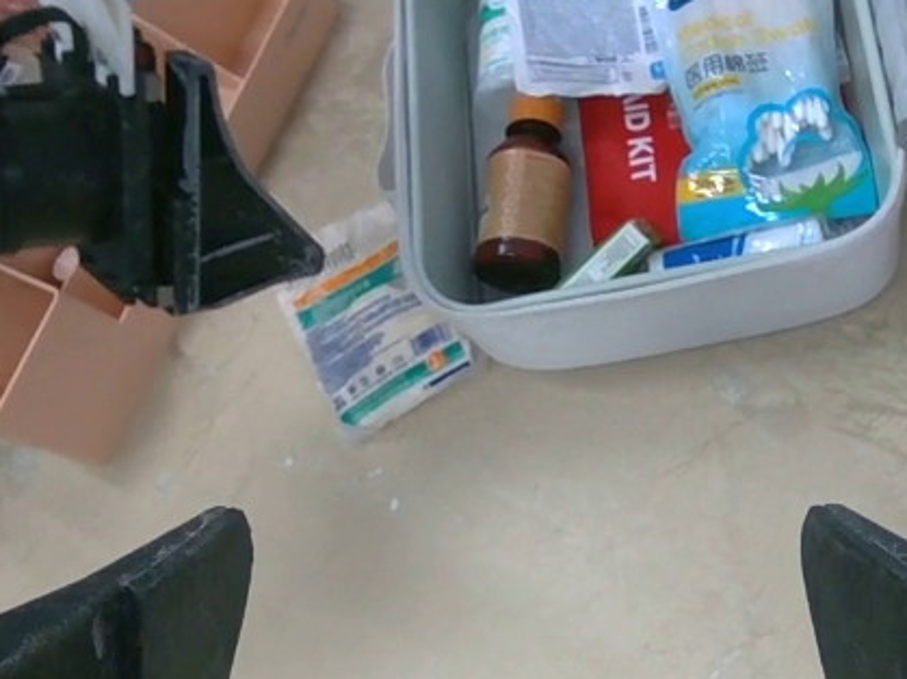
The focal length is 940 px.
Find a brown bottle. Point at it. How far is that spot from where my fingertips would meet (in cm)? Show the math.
Where the fingertips would meet: pixel (524, 522), depth ≈ 15.0 cm
Brown bottle: pixel (527, 167), depth ≈ 46.8 cm
Ahead = object depth - fingertip depth = 46.8 - 15.0 = 31.8 cm
Right of the fingertips ≈ -0.2 cm
Down from the fingertips ≈ -14.4 cm
Distance = √(ahead² + right² + down²) = √(31.8² + (-0.2)² + (-14.4)²) = 34.9 cm
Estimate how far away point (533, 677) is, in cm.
45.5
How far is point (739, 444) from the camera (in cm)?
45.3
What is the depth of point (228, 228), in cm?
38.5
